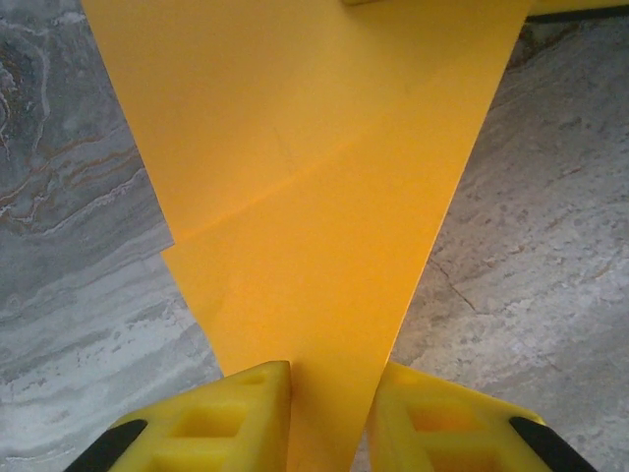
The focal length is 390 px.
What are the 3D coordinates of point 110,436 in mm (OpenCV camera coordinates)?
(-33, 31, 59)

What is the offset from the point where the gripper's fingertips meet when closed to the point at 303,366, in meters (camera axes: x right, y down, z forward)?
(-0.005, -0.002, 0.004)

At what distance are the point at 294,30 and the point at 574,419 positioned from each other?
0.126 meters

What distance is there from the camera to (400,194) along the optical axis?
3.95 inches

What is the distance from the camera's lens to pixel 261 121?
10.6 centimetres

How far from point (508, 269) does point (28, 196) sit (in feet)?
0.466

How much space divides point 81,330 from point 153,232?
0.127 feet

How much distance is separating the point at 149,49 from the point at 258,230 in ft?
0.201

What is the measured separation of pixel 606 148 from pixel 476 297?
0.163 ft

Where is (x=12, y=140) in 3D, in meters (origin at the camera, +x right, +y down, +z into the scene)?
(-0.095, -0.030, 0.118)

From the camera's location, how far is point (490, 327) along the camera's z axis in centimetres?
10.1

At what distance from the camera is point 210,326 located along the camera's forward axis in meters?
0.111

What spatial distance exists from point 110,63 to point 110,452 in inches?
4.17

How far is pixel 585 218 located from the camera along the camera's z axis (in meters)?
0.097

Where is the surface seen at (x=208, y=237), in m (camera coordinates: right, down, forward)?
(-0.031, 0.000, 0.110)

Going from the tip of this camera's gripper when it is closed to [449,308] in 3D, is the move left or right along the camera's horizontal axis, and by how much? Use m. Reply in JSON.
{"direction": "right", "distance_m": 0.033}

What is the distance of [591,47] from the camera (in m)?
0.096

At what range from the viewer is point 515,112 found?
99 millimetres

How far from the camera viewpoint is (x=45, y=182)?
117 millimetres

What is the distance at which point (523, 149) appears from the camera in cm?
9.9

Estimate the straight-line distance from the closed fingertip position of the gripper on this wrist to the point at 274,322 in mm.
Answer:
22

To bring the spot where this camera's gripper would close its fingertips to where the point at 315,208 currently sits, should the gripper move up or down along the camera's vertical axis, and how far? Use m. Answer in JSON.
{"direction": "up", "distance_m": 0.042}
